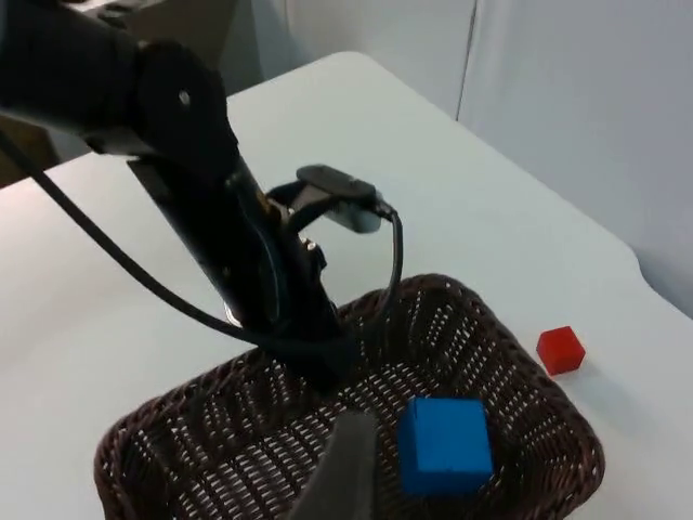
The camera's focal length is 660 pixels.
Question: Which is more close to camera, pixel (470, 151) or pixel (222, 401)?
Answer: pixel (222, 401)

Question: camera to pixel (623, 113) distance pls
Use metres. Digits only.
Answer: 0.618

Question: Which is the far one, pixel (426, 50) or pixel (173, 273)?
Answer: pixel (426, 50)

